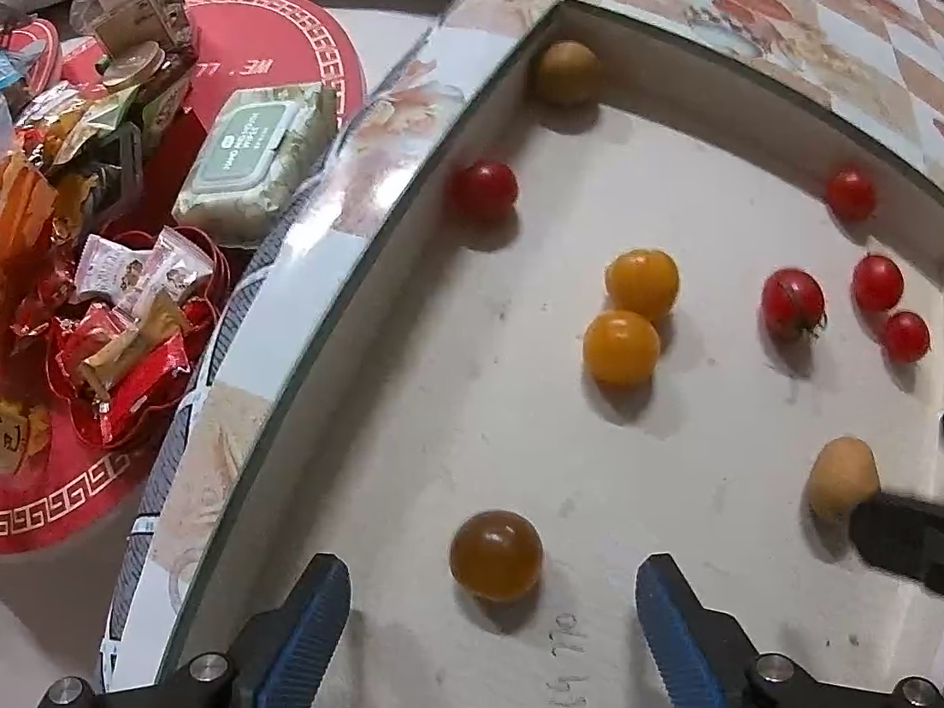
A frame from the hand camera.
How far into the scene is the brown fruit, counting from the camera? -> 119 mm.
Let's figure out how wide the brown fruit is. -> 23 mm.
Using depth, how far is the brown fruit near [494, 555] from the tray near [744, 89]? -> 193 mm.
